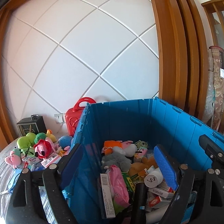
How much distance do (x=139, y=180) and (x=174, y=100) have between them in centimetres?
62.9

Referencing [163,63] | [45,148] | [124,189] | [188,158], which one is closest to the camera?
[124,189]

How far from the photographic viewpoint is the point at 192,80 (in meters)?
0.60

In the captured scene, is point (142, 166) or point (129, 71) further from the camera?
point (129, 71)

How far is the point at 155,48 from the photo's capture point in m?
0.65

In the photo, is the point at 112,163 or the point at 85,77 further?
the point at 85,77

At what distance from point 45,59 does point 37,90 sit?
0.26 m

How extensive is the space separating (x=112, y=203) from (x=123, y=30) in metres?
0.92

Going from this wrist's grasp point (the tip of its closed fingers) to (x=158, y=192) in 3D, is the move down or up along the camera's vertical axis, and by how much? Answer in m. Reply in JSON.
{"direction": "down", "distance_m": 0.179}

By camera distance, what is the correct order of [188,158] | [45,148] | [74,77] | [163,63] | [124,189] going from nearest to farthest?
[124,189] → [188,158] → [45,148] → [163,63] → [74,77]

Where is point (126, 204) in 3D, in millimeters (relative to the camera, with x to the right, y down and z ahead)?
(30, 205, 166)

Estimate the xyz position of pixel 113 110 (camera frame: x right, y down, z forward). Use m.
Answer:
(0.007, -0.009, 0.573)

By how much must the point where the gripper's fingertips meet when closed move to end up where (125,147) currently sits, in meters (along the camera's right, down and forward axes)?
(0.062, 0.144, 0.397)

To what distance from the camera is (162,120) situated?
0.50 m

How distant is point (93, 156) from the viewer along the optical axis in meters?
0.33

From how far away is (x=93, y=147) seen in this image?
0.36 meters

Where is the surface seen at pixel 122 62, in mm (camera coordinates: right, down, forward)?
(70, -351, 690)

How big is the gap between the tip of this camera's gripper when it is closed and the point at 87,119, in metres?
0.26

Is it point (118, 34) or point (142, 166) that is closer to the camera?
point (142, 166)

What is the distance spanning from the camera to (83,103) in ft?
2.41

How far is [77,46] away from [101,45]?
0.561 feet

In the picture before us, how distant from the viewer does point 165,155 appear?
89 mm

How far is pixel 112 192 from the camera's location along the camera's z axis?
20.7 cm

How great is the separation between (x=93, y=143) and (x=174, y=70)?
27.42 inches

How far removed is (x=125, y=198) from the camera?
0.587 ft

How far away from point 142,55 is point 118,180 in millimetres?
767

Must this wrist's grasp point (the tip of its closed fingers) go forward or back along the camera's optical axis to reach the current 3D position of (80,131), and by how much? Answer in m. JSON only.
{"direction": "forward", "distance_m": 0.146}
